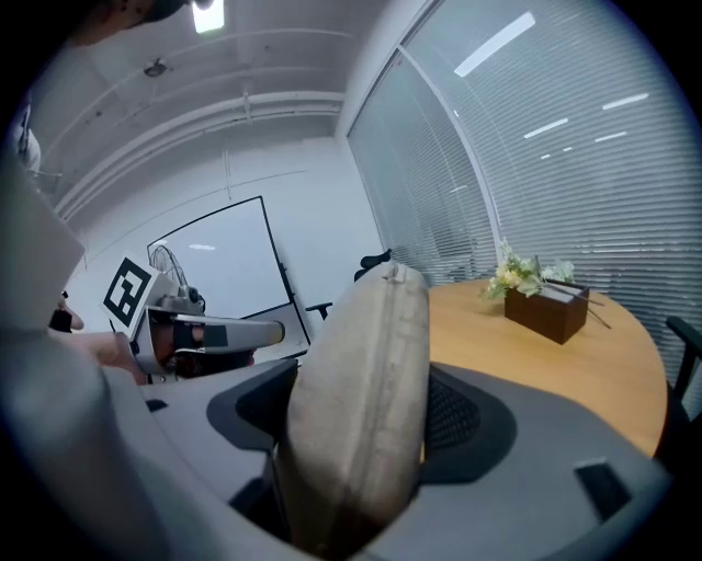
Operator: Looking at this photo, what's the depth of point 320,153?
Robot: Estimated at 1.59 meters.
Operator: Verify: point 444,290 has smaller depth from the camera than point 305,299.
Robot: Yes.
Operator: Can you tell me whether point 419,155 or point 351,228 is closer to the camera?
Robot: Point 419,155 is closest.
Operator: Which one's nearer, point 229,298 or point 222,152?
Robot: Point 229,298 is nearer.
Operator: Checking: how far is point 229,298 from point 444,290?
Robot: 1.43 meters
